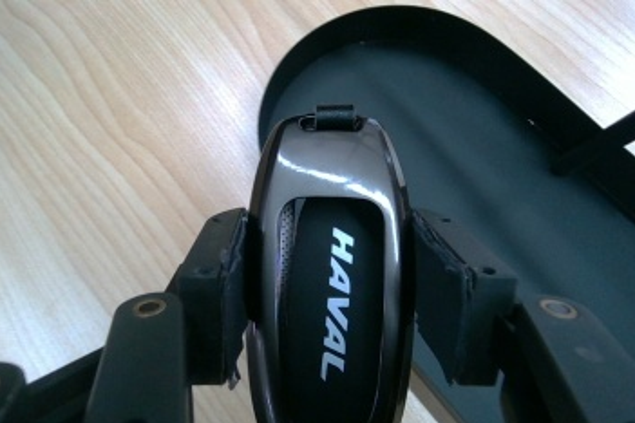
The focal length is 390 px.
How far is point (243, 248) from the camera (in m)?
0.089
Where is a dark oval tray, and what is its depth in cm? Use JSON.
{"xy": [476, 118], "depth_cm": 23.7}
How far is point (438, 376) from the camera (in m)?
0.202
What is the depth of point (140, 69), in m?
0.257
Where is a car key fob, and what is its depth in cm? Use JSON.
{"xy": [330, 291], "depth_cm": 8.7}
